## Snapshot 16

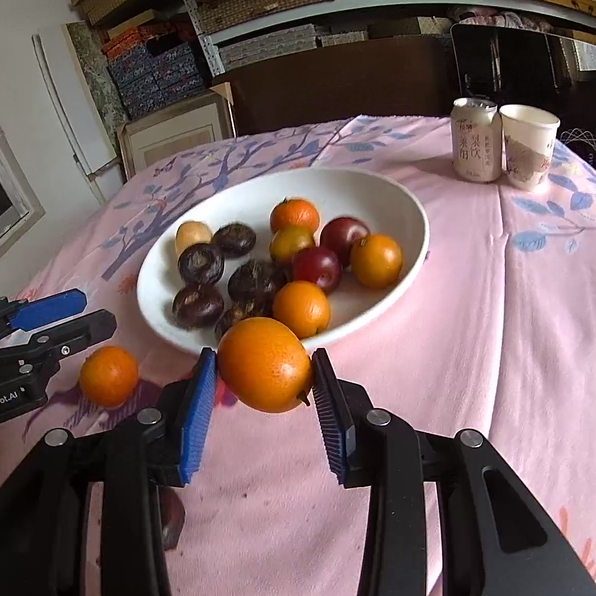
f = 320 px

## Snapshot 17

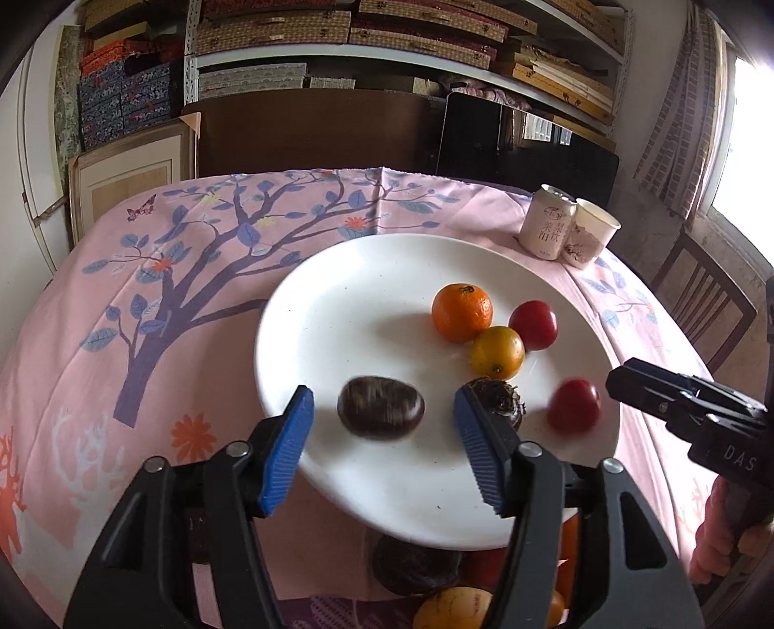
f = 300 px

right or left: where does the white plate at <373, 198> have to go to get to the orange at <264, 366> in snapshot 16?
left

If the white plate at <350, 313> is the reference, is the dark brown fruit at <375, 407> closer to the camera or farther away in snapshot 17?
closer

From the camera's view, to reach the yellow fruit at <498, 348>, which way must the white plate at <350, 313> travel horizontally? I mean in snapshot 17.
right

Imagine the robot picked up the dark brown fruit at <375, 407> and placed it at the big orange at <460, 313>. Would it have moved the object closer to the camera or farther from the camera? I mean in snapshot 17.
farther

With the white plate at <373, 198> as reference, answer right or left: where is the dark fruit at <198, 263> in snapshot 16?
left

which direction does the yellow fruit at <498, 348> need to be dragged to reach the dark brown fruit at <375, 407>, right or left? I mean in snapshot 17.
left

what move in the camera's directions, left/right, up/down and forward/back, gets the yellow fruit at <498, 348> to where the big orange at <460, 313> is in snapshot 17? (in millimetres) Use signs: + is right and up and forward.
-20, 22, 20

